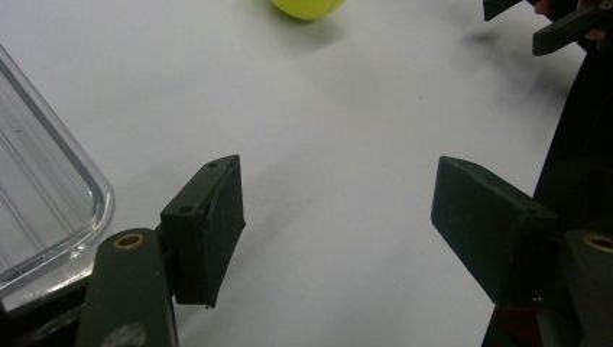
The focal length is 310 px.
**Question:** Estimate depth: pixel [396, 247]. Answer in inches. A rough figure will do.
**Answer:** 7 in

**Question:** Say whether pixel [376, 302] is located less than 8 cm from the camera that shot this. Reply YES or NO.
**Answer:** NO

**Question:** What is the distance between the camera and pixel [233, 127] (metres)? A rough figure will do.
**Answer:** 0.17 m

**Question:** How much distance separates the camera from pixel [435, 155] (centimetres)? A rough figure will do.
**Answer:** 22 cm

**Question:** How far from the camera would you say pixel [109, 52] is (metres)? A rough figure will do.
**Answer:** 0.17 m

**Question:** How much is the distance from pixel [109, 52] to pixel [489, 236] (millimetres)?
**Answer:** 192 mm

